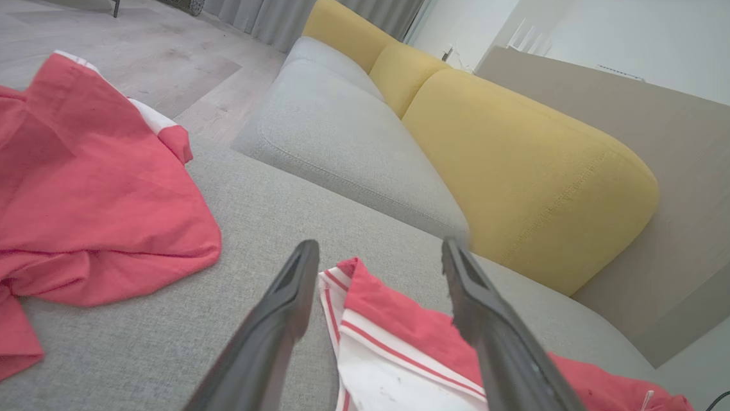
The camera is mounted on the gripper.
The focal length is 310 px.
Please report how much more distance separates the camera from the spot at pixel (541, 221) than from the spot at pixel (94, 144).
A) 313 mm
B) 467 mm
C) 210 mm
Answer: B)
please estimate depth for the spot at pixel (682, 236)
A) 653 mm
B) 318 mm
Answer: A)
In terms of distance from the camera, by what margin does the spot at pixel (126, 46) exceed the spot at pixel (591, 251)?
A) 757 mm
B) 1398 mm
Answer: A)
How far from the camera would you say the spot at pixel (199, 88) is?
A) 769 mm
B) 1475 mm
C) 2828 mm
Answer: B)
